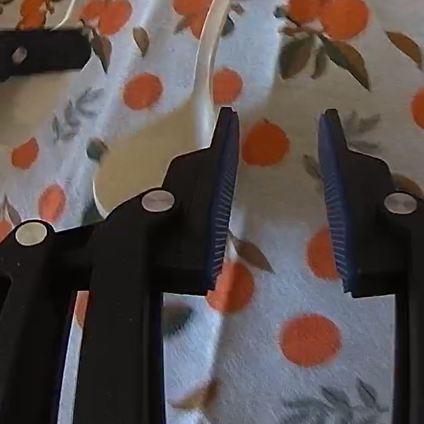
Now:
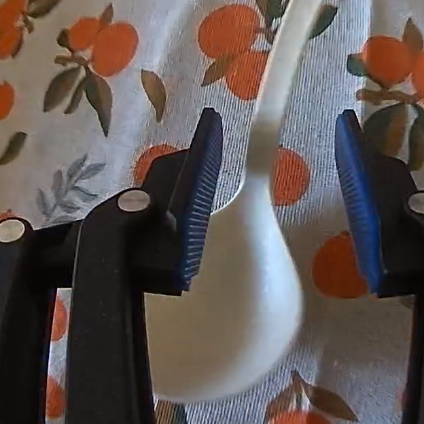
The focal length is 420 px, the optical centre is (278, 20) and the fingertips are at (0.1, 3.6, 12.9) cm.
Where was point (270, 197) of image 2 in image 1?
[209, 97]
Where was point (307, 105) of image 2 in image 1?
[244, 40]
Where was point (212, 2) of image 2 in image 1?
out of view
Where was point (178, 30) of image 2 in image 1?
[159, 0]
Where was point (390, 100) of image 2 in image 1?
[302, 33]
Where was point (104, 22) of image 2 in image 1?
[107, 0]
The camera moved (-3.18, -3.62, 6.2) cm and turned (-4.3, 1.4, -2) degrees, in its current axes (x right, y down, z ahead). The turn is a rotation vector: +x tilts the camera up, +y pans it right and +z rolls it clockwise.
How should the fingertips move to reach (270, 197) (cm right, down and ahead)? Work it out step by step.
Same point in image 1: (209, 97)
Lens distortion: large, but it has little effect on this depth
Corrected for the turn = (209, 97) rotated by (4.3, -1.4, 2) degrees = (197, 62)
Shift in y = 62 − 197 = -135 px
Pixels from centre = 62 − 20 = 42 px
Depth = (focal length × move down − pixels from centre × move ahead) / shift = (420 × (-3.62) − 42 × 6.2) / (-135) = (-1520.4 − 260.4) / (-135) = -1780.8 / (-135) = 13.2 cm
Right of the camera ≈ -0.3 cm
Down from the camera ≈ 5.9 cm
From the fingertips = (right, down, depth) − fingertips = (-0.3, 5.9, 13.2) − (0.1, 3.6, 12.9) = (-0.4, 2.3, 0.3) cm
Between the fingers? no
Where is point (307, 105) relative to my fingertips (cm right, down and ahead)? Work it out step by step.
Same point in image 1: (244, 40)
Lens distortion: small
Corrected for the turn = (244, 40) rotated by (4.3, -1.4, 2) degrees = (234, 7)
Shift in y = 7 − 105 = -98 px
Pixels from centre = 7 − 20 = -13 px
Depth = (focal length × move down − pixels from centre × move ahead) / shift = (420 × (-3.62) − (-13) × 6.2) / (-98) = (-1520.4 − (-80.6)) / (-98) = -1439.8 / (-98) = 14.7 cm
Right of the camera = (x − centre x) × depth / focal length = (307 − 278) × 14.7 / 420 = 1.0 cm
Down from the camera = (y − centre y) × depth / focal length = (105 − 20) × 14.7 / 420 = 3.0 cm
From the fingertips = (right, down, depth) − fingertips = (1.0, 3.0, 14.7) − (0.1, 3.6, 12.9) = (0.9, -0.6, 1.8) cm
Between the fingers? no
